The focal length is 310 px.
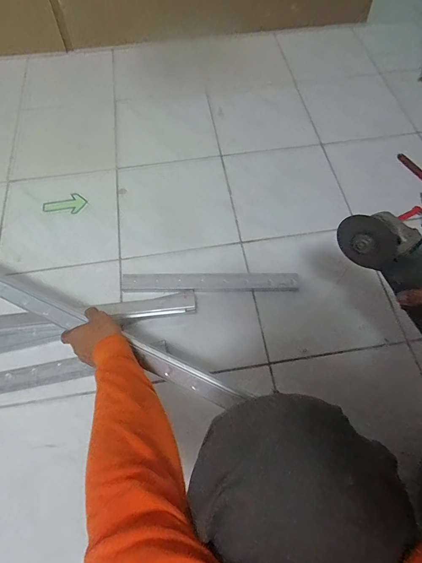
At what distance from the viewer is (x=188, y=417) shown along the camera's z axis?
0.594 m

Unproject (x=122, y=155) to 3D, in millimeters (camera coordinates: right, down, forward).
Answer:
(-278, -393, 979)

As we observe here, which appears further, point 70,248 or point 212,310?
point 70,248

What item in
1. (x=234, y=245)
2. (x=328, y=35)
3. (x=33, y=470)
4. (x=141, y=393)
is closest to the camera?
(x=141, y=393)

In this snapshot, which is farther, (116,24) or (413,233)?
(116,24)

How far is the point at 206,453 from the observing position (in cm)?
24.4

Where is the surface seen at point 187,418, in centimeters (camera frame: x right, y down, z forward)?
(-4.5, 25.9, 59.3)

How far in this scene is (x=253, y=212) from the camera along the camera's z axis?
805 millimetres

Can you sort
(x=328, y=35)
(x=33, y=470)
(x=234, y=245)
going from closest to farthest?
(x=33, y=470)
(x=234, y=245)
(x=328, y=35)

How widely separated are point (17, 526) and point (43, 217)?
656 mm

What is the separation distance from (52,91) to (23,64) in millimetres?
104

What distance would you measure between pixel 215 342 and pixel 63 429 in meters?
0.339

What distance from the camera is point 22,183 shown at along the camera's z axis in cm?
85.7

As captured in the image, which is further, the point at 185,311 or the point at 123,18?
the point at 123,18

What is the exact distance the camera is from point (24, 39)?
1113 millimetres

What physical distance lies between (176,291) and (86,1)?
101.2 centimetres

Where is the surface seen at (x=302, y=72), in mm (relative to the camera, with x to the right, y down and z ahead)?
(341, -777, 1163)

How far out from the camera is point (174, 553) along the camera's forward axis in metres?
0.209

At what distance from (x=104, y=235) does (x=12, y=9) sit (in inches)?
36.15

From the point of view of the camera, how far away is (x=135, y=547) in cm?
22.6

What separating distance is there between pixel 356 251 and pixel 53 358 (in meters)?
0.614

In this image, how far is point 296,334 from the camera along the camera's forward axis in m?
0.674

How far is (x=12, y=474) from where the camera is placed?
22.62 inches
